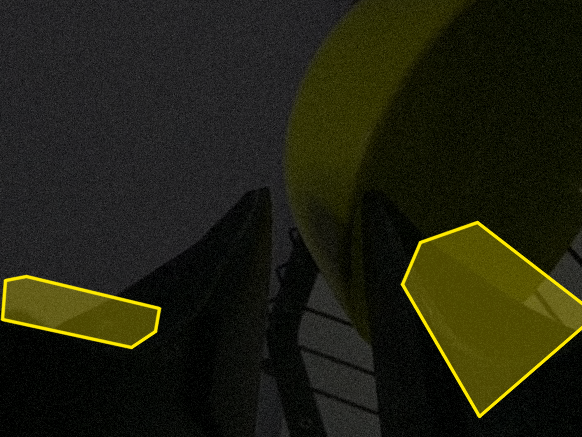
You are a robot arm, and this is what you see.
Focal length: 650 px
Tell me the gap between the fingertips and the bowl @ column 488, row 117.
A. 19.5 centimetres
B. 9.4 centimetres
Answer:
B.
